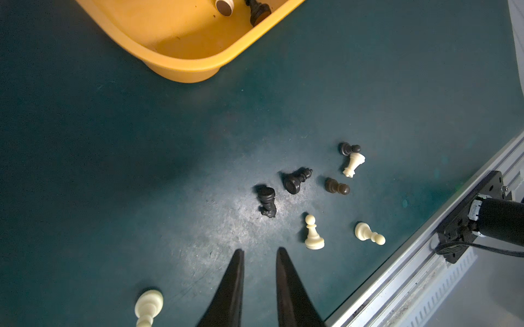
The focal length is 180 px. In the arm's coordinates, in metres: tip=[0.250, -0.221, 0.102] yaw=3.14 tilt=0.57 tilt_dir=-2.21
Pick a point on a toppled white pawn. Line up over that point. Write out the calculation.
Toppled white pawn: at (364, 234)
Spot straight below the gripper: (227, 212)
Gap right in the picture: about 0.170 m
Gap up in the picture: about -0.042 m
Picture right, in the arm's axes = (cos(yaw), sin(yaw)) = (cos(3.14), sin(3.14)) = (-1.000, 0.002)
Picture up, in the arm's axes = (-sin(yaw), cos(yaw)) = (-0.002, -1.000)
Move = gap right * picture right + gap up * picture up = 0.170 * (-1.000, 0.002) + (-0.042) * (-0.002, -1.000) = (-0.170, 0.042) m
New position = tip + move = (0.250, -0.221) + (-0.170, 0.042) = (0.080, -0.179) m
Length of the move = sqrt((-0.170)^2 + 0.042^2) = 0.175 m
Lined up before moving (within 0.02 m)? 0.175 >= 0.02, so no
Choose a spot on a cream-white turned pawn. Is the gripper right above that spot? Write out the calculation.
Cream-white turned pawn: at (313, 241)
Spot straight below the gripper: (227, 212)
Gap right in the picture: about 0.092 m
Gap up in the picture: about -0.036 m
Picture right, in the arm's axes = (cos(yaw), sin(yaw)) = (cos(3.14), sin(3.14)) = (-1.000, 0.002)
Picture up, in the arm's axes = (-sin(yaw), cos(yaw)) = (-0.002, -1.000)
Move = gap right * picture right + gap up * picture up = 0.092 * (-1.000, 0.002) + (-0.036) * (-0.002, -1.000) = (-0.092, 0.036) m
New position = tip + move = (0.250, -0.221) + (-0.092, 0.036) = (0.158, -0.185) m
Length of the move = sqrt((-0.092)^2 + 0.036^2) = 0.099 m
Lined up (within 0.02 m)? 0.099 >= 0.02, so no
